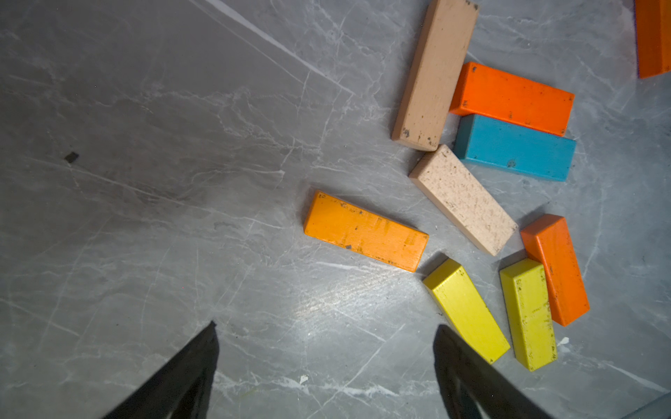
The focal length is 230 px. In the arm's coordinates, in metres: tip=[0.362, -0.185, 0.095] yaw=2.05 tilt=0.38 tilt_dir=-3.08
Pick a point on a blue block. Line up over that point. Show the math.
Blue block: at (504, 146)
Going straight down, the gripper lands at: (311, 266)
Gap right in the image ≈ 0.135 m
Gap up in the image ≈ 0.081 m
Image right, in the arm's axes = (cos(yaw), sin(yaw)) = (cos(2.05), sin(2.05)) = (-0.461, 0.887)
Image up, in the arm's axes = (-sin(yaw), cos(yaw)) = (-0.887, -0.461)
Move = gap right × image right + gap up × image up = 0.135 × (-0.461, 0.887) + 0.081 × (-0.887, -0.461) = (-0.134, 0.082) m
New position = tip + move = (0.362, -0.185) + (-0.134, 0.082) = (0.228, -0.103) m
Distance to move = √((-0.134)² + 0.082²) = 0.157 m
Lined up before the move (within 0.02 m)? 0.157 ≥ 0.02, so no
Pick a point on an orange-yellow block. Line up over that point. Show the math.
Orange-yellow block: at (339, 223)
Going straight down, the gripper lands at: (311, 266)
Gap right in the image ≈ 0.017 m
Gap up in the image ≈ 0.033 m
Image right, in the arm's axes = (cos(yaw), sin(yaw)) = (cos(2.05), sin(2.05)) = (-0.461, 0.887)
Image up, in the arm's axes = (-sin(yaw), cos(yaw)) = (-0.887, -0.461)
Move = gap right × image right + gap up × image up = 0.017 × (-0.461, 0.887) + 0.033 × (-0.887, -0.461) = (-0.037, 0.000) m
New position = tip + move = (0.362, -0.185) + (-0.037, 0.000) = (0.325, -0.185) m
Distance to move = √((-0.037)² + 0.000²) = 0.037 m
Lined up before the move (within 0.02 m)? 0.037 ≥ 0.02, so no
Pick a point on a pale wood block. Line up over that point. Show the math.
Pale wood block: at (441, 175)
Going straight down, the gripper lands at: (311, 266)
Gap right in the image ≈ 0.090 m
Gap up in the image ≈ 0.062 m
Image right, in the arm's axes = (cos(yaw), sin(yaw)) = (cos(2.05), sin(2.05)) = (-0.461, 0.887)
Image up, in the arm's axes = (-sin(yaw), cos(yaw)) = (-0.887, -0.461)
Move = gap right × image right + gap up × image up = 0.090 × (-0.461, 0.887) + 0.062 × (-0.887, -0.461) = (-0.096, 0.051) m
New position = tip + move = (0.362, -0.185) + (-0.096, 0.051) = (0.266, -0.134) m
Distance to move = √((-0.096)² + 0.051²) = 0.109 m
Lined up before the move (within 0.02 m)? 0.109 ≥ 0.02, so no
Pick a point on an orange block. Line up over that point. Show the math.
Orange block: at (546, 237)
Going straight down, the gripper lands at: (311, 266)
Gap right in the image ≈ 0.182 m
Gap up in the image ≈ 0.016 m
Image right, in the arm's axes = (cos(yaw), sin(yaw)) = (cos(2.05), sin(2.05)) = (-0.461, 0.887)
Image up, in the arm's axes = (-sin(yaw), cos(yaw)) = (-0.887, -0.461)
Move = gap right × image right + gap up × image up = 0.182 × (-0.461, 0.887) + 0.016 × (-0.887, -0.461) = (-0.098, 0.154) m
New position = tip + move = (0.362, -0.185) + (-0.098, 0.154) = (0.264, -0.031) m
Distance to move = √((-0.098)² + 0.154²) = 0.183 m
Lined up before the move (within 0.02 m)? 0.183 ≥ 0.02, so no
